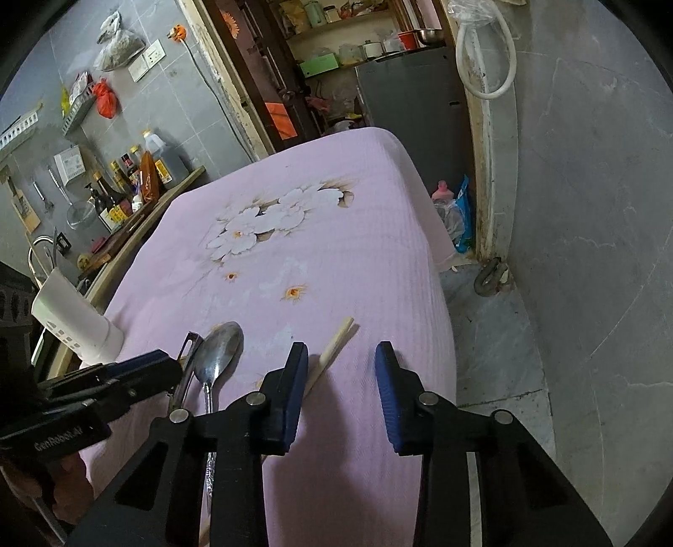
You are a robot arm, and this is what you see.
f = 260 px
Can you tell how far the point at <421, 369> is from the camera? Close to 12.0 centimeters.
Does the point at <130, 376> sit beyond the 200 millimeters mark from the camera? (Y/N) N
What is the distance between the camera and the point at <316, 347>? 13.9 centimeters, roughly.
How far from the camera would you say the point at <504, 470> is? The camera is 4.3 centimeters from the point at <504, 470>.
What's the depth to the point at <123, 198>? It's roughly 69.8 centimeters from the lens.
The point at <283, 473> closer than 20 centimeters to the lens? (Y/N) Y
